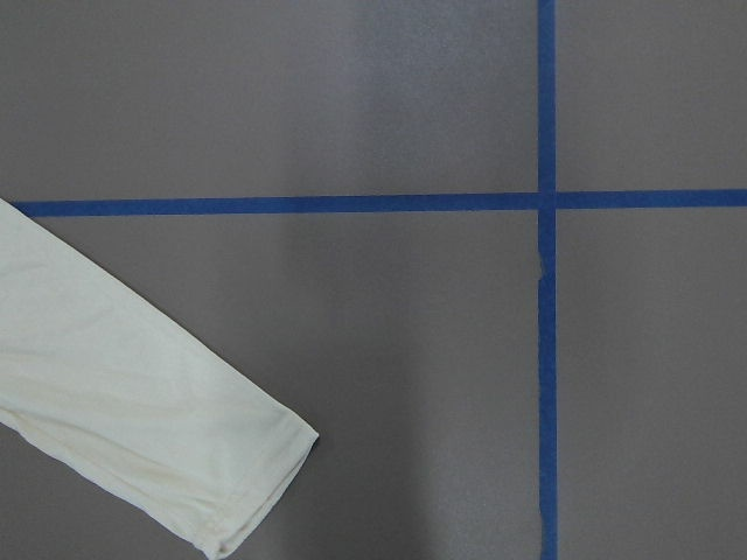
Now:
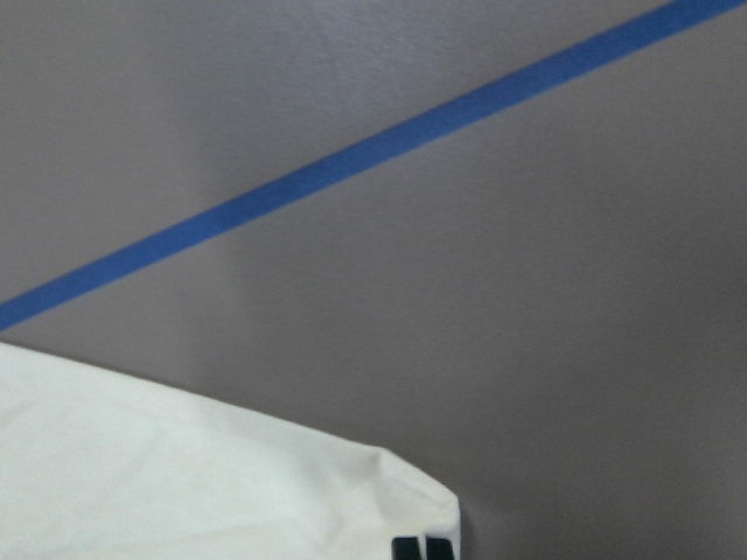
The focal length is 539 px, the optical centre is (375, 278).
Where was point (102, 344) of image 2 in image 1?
[96, 248]
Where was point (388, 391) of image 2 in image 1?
[242, 333]
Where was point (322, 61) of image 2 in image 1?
[276, 146]
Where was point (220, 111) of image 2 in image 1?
[211, 148]
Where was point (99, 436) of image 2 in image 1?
[76, 298]
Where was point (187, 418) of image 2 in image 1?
[129, 306]
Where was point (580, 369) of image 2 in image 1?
[340, 358]
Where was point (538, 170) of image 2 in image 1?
[360, 251]
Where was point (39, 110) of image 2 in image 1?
[109, 100]
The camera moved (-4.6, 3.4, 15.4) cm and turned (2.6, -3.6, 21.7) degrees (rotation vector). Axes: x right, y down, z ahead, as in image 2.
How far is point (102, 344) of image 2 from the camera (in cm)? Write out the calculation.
In image 1: (96, 248)
Lens distortion: small
Without the rotation = (96, 248) rotated by (-2.6, 3.6, -21.7) degrees = (149, 369)
Parallax in x = 149 - 102 = 47 px
Pixels from centre = 149 - 375 = -226 px
Depth = (focal length * move right - pixels from centre * move ahead) / parallax = (539 * (-4.6) - (-226) * 15.4) / 47 = (-2479.4 - (-3480.4)) / 47 = 1001 / 47 = 21.3 cm
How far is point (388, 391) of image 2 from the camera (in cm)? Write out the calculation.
In image 1: (242, 333)
Lens distortion: small
Without the rotation = (242, 333) rotated by (-2.6, 3.6, -21.7) degrees = (310, 395)
Parallax in x = 310 - 388 = -78 px
Pixels from centre = 310 - 375 = -65 px
Depth = (focal length * move right - pixels from centre * move ahead) / parallax = (539 * (-4.6) - (-65) * 15.4) / (-78) = (-2479.4 - (-1001)) / (-78) = -1478.4 / (-78) = 19.0 cm
